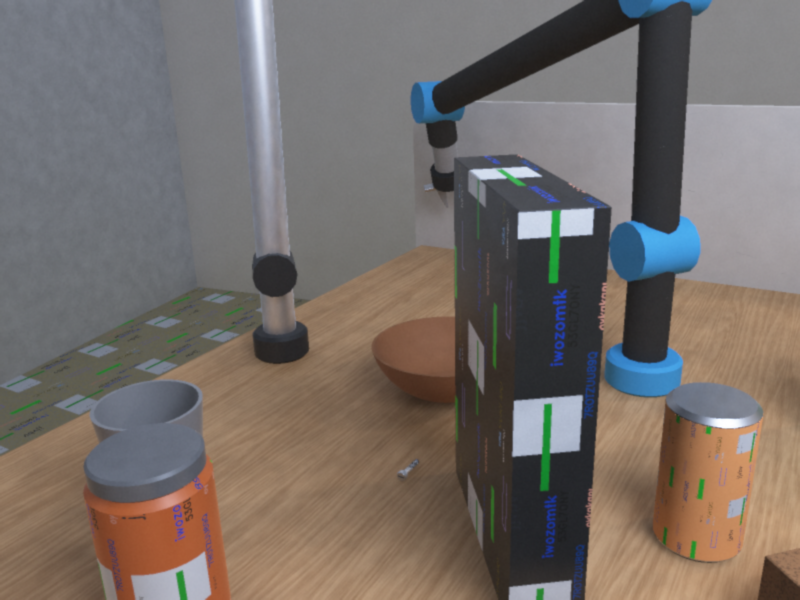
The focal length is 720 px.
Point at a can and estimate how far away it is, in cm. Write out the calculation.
Pixel: (706, 470)
Edges: (697, 561), (716, 383)
Size in pixels = √((716 - 697)² + (561 - 383)²) = 179 px
True size ≈ 13.3 cm
Distance = focal length × true size / size in pixels = 720 × 13.3 / 179 = 53.5 cm
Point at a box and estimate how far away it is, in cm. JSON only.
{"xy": [528, 368], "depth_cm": 42.4}
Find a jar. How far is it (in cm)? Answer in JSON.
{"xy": [156, 515], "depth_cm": 43.4}
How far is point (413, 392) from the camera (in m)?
0.770
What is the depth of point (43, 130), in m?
2.922
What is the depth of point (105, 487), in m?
0.430
